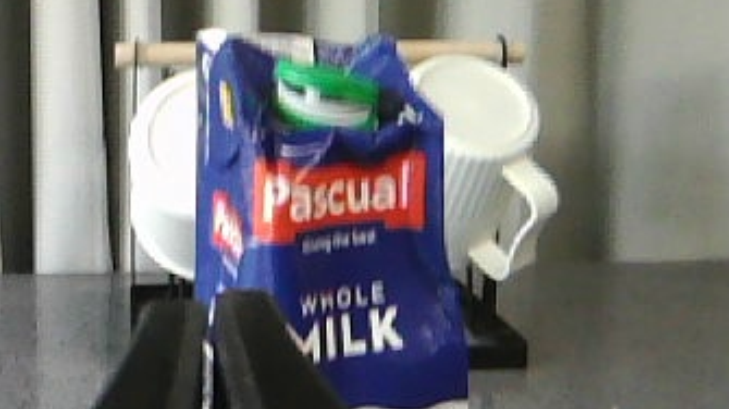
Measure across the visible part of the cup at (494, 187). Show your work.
Actual size ≈ 11.9 cm
Edge pixels: (468, 57), (512, 272)
Size in the image = √((512 - 468)² + (272 - 57)²) = 219 px
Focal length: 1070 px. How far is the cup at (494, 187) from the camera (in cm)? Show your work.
Depth = focal length · actual size / size in the image = 1070 · 11.9 / 219 = 58.1 cm
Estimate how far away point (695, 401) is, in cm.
55.5
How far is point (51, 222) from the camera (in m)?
0.773
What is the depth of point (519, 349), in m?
0.594
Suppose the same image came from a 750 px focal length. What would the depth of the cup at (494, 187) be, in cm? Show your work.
Depth = focal length · actual size / size in the image = 750 · 11.9 / 219 = 40.8 cm
